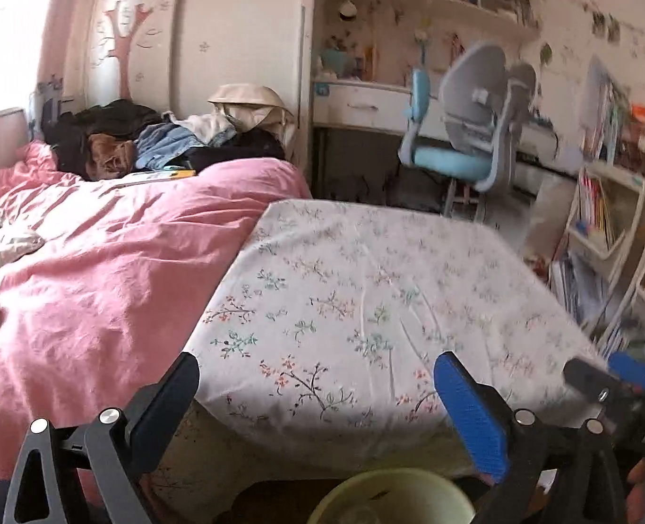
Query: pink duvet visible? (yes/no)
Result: Yes
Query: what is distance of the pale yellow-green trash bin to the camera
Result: 27.5 cm
